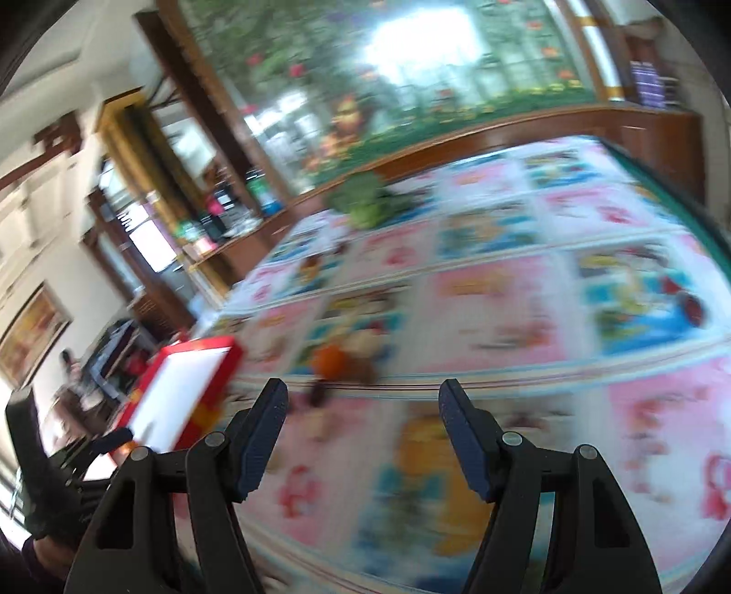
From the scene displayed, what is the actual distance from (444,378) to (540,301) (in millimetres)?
102

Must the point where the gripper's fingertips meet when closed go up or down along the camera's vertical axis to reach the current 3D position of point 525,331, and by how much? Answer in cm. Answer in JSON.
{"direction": "up", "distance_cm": 2.0}

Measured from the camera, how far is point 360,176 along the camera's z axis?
1.467 ft

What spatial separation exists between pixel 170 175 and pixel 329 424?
8.071ft

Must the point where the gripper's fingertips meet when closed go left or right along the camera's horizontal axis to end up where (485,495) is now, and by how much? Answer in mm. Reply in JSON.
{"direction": "right", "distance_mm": 33}

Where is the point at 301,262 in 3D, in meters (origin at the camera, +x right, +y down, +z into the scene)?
(-0.119, -0.090, 0.536)

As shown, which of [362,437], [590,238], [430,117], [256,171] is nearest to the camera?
[362,437]

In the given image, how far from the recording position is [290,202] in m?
1.518

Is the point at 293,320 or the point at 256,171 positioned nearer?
the point at 293,320

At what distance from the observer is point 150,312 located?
3326 mm

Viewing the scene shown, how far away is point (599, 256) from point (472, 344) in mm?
155

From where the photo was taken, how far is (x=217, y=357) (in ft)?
1.285

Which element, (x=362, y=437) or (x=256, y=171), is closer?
(x=362, y=437)

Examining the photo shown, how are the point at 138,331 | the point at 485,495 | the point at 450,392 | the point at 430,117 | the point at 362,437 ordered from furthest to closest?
the point at 138,331 → the point at 430,117 → the point at 362,437 → the point at 450,392 → the point at 485,495

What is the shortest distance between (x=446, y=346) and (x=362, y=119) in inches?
51.94

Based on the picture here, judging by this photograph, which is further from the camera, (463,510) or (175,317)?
(175,317)

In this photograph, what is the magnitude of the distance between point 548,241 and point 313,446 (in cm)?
29.5

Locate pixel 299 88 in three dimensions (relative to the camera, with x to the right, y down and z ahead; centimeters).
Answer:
(-31.5, -111.7, 107.8)

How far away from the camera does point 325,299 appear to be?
369 millimetres

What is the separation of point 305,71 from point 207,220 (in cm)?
112.9

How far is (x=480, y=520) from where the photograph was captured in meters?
0.108

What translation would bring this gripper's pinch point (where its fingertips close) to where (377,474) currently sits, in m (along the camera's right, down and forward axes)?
(0.009, 0.070, 0.031)

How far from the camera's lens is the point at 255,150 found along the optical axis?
52.75 inches

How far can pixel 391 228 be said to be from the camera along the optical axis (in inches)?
17.56

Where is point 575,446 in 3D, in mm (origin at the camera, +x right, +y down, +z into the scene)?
(118, 76, 109)

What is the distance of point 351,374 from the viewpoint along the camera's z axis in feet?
0.797

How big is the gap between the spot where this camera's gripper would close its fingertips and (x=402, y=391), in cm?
8.4
